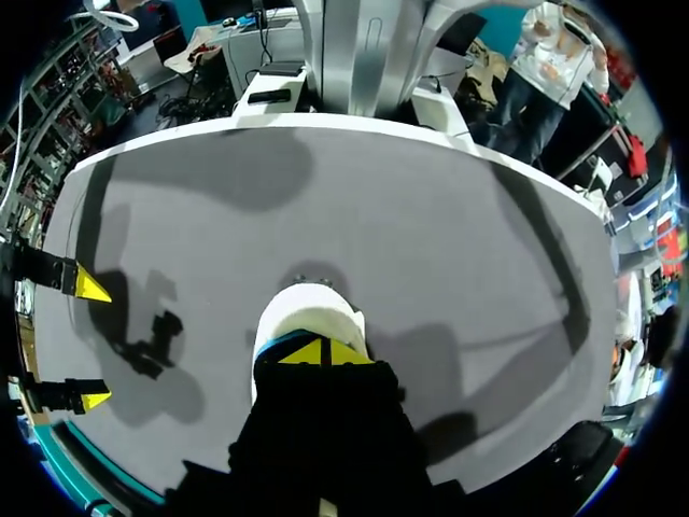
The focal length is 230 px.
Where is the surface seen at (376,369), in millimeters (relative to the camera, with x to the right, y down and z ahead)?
(15, 41, 74)

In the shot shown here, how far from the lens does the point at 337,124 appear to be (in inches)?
11.79

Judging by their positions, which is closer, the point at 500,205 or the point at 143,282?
the point at 143,282

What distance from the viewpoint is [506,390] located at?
19.6 centimetres

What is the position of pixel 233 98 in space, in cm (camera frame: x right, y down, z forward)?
(-65.5, -101.7, 110.3)

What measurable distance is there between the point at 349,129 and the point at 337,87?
1.146 feet

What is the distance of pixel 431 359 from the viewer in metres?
0.21

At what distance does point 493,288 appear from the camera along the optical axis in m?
0.24

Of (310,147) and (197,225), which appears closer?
(197,225)

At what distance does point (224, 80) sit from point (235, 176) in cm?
168.8

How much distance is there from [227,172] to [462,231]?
0.31m

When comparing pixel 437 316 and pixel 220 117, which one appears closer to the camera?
pixel 437 316

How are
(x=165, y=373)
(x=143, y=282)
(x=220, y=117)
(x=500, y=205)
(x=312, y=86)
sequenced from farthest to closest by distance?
(x=220, y=117) > (x=312, y=86) > (x=500, y=205) > (x=143, y=282) > (x=165, y=373)

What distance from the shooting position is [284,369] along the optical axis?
0.242ft

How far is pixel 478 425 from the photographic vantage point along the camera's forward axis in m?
0.18

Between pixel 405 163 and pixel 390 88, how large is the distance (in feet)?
1.27

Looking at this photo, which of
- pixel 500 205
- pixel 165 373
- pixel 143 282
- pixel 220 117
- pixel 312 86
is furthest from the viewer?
pixel 220 117

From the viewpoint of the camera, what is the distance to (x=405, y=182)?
27.2cm

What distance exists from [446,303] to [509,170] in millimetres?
295

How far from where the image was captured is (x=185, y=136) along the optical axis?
0.943 ft

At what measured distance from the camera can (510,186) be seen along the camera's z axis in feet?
0.95

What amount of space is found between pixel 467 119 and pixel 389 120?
128.0 cm

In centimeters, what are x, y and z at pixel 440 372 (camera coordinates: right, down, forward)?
(11.6, 12.6, 20.6)
